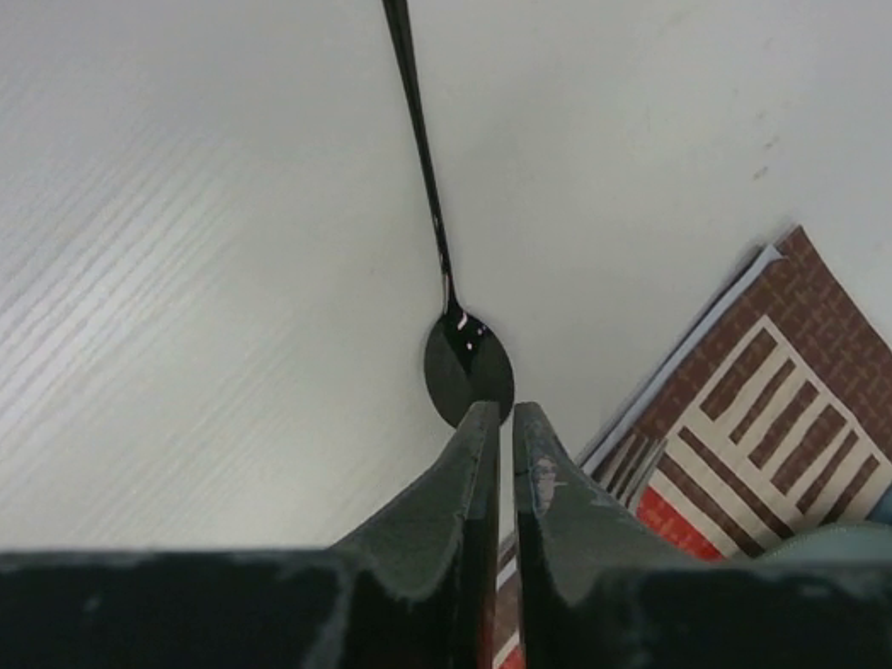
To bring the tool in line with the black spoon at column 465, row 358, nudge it left.
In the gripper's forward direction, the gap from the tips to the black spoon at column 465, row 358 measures 11.2 centimetres.
